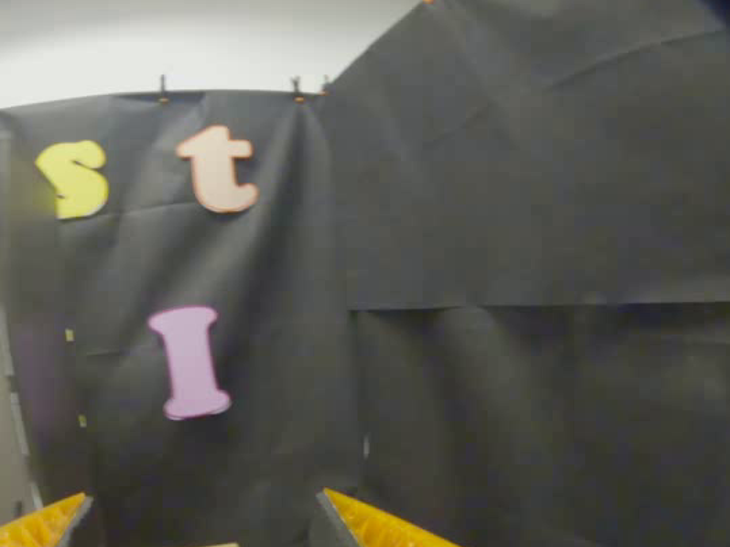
**Question:** Given pixel [442, 201] and pixel [133, 141], return the one closer to the camera.
**Answer:** Pixel [442, 201].

**Question:** In terms of depth, which comes first from the camera: pixel [283, 482] or pixel [255, 29]?
**Answer:** Pixel [283, 482].

**Question:** What's the straight distance from pixel [276, 111] over to pixel [283, 482]? Measure in centimeters.
**Answer:** 132 centimetres.

**Question:** Give me the depth of pixel [350, 404]. Measure in centimeters.
**Answer:** 128 centimetres.

**Question:** how far away is pixel [350, 404] from pixel [133, 141]
Measure in centimeters.
**Answer:** 110 centimetres.

**Question:** Estimate the distance that separates pixel [442, 201] and pixel [295, 410]. Measure in centimeters.
**Answer:** 77 centimetres.

